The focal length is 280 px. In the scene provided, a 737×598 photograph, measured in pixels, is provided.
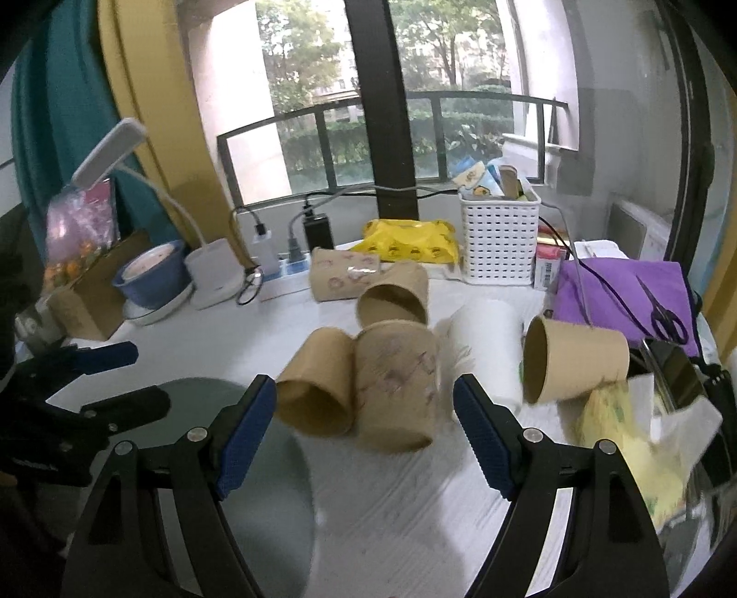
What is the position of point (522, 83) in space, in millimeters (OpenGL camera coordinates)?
(956, 1341, -1138)

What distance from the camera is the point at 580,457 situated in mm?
60

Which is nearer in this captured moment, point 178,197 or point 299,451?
point 299,451

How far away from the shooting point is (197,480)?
5.2 cm

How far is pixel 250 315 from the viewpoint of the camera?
37.3 centimetres

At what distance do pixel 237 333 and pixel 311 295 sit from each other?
114mm

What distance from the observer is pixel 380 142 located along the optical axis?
391mm

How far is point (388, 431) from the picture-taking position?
6.42 inches

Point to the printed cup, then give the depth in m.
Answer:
[396, 391], 0.174 m

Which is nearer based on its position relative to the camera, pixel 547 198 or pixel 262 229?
pixel 262 229

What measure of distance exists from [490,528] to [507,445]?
0.126 meters

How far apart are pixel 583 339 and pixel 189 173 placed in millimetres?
536

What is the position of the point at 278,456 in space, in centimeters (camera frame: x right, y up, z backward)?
(-7.1, -12.5, -19.7)

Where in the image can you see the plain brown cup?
(318, 391)

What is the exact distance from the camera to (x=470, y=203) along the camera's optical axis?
28.6 cm

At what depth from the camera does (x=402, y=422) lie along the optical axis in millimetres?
161

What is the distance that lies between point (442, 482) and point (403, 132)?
1.447 ft

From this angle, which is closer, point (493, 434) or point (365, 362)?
point (493, 434)

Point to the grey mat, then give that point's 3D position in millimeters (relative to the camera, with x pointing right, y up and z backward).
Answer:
(257, 483), at (-85, -142, -177)

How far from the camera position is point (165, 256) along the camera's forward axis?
42.4cm
